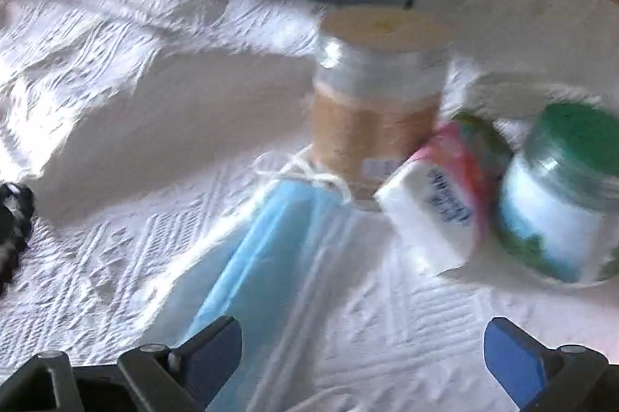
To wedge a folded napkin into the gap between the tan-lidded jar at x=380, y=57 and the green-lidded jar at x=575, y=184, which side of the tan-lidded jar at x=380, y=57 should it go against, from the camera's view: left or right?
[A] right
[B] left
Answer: A
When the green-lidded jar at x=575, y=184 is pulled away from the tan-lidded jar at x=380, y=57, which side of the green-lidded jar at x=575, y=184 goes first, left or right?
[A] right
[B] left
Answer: A
